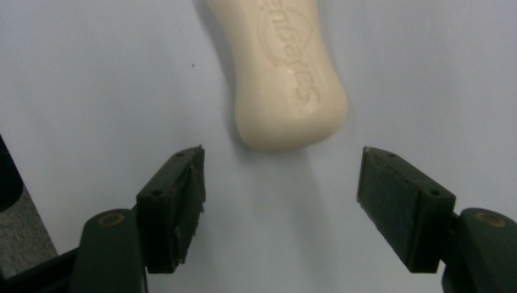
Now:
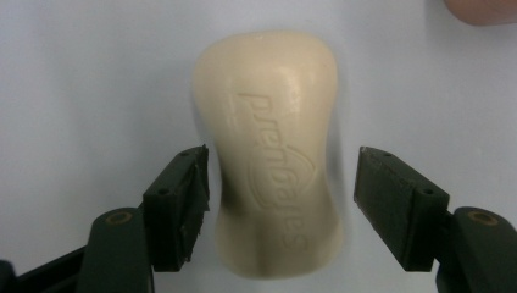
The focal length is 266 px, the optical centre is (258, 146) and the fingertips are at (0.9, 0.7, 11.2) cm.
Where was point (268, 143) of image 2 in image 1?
[271, 7]
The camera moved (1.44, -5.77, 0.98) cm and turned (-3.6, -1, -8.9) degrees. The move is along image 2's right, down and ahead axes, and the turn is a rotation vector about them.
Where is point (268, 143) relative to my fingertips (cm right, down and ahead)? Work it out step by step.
Match in image 1: (271, 7)
Lens distortion: small
Without the rotation = (271, 7) rotated by (3.6, 1, 8.9) degrees = (300, -11)
Shift in y = -11 − 143 = -154 px
Pixels from centre = -11 − 146 = -157 px
Depth = (focal length × move down − pixels from centre × move ahead) ÷ shift = (266 × (-5.77) − (-157) × 0.98) ÷ (-154) = (-1534.82 − (-153.86)) ÷ (-154) = -1380.96 ÷ (-154) = 9.0 cm
Right of the camera = (x − centre x) × depth ÷ focal length = (268 − 258) × 9.0 ÷ 266 = 0.3 cm
Down from the camera = (y − centre y) × depth ÷ focal length = (143 − 146) × 9.0 ÷ 266 = -0.1 cm
From the fingertips = (right, down, depth) − fingertips = (0.3, -0.1, 9.0) − (0.9, 0.7, 11.2) = (-0.6, -0.8, -2.2) cm
Would the fingertips close on that exact spot? maybe
